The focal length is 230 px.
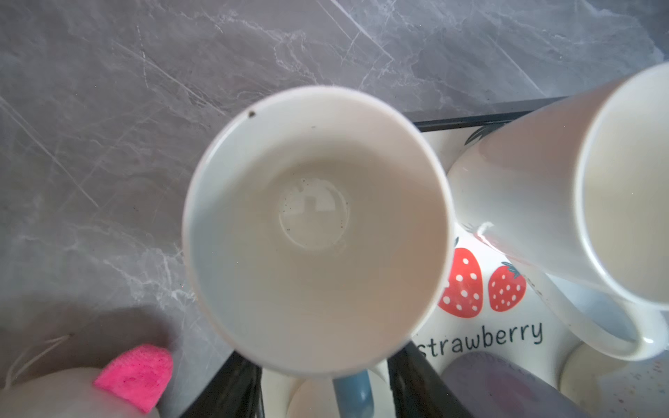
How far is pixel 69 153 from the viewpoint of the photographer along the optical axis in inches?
6.48

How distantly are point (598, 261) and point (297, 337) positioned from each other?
0.10 metres

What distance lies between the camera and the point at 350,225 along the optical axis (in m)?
0.17

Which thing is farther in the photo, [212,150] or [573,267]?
[573,267]

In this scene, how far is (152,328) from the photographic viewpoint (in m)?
0.17

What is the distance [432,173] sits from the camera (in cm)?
7.3

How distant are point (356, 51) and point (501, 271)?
19.7 cm

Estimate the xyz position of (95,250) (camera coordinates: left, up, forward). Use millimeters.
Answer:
(165, -30, 167)

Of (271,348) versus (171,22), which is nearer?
(271,348)

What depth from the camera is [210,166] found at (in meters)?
0.07

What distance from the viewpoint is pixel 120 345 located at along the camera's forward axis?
17.0 cm

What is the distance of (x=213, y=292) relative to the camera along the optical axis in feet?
0.23

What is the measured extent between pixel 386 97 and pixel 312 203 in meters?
0.10

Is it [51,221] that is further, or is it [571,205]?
[51,221]

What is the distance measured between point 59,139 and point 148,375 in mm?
163

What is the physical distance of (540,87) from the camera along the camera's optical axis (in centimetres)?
18.9

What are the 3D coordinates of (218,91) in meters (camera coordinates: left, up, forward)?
(0.078, 0.077, 0.171)

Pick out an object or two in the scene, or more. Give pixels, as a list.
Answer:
- blue handle [353, 394]
